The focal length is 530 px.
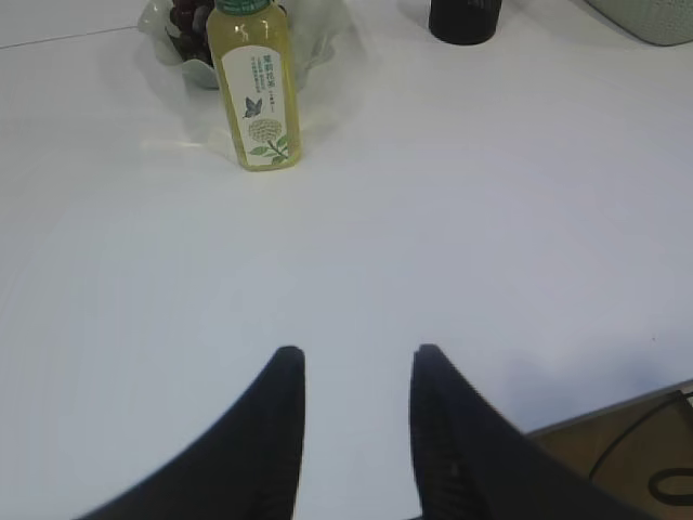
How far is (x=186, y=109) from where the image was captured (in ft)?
1.808

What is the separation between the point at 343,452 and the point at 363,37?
476mm

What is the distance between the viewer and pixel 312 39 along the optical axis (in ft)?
2.005

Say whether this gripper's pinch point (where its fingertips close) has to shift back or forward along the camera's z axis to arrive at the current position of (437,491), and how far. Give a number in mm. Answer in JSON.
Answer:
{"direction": "back", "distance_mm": 29}

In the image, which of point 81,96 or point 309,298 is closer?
point 309,298

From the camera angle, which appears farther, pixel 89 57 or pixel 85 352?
pixel 89 57

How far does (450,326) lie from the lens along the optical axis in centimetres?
39.0

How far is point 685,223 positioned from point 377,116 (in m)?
0.290

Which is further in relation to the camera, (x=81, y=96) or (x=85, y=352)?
(x=81, y=96)

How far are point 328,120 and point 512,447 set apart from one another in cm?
48.5

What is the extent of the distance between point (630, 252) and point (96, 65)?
0.572 meters

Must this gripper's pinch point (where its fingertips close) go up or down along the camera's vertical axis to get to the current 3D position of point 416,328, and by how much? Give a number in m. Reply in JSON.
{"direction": "down", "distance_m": 0.032}

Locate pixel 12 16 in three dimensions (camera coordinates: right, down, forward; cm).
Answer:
(-41.5, -28.0, 66.6)

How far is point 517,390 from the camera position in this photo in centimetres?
36.1

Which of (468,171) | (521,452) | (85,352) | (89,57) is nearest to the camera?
(521,452)

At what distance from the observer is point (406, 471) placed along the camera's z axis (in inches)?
12.98

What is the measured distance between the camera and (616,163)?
19.39 inches

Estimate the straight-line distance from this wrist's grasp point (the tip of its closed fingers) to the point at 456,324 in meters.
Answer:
0.284

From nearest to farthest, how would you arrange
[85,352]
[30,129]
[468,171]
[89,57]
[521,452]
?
[521,452]
[85,352]
[468,171]
[30,129]
[89,57]

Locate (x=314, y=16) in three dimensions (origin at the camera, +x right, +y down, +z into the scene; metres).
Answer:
(-0.037, -0.260, 0.618)

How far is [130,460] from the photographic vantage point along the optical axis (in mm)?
336

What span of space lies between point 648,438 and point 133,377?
372mm

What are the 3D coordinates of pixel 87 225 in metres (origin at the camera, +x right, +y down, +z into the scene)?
(-0.220, -0.014, 0.456)

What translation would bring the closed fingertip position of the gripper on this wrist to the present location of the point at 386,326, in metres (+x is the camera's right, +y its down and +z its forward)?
(0.027, 0.030, 0.271)

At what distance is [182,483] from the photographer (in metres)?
0.069

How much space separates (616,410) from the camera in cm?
35.4

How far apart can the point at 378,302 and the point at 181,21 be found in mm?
351
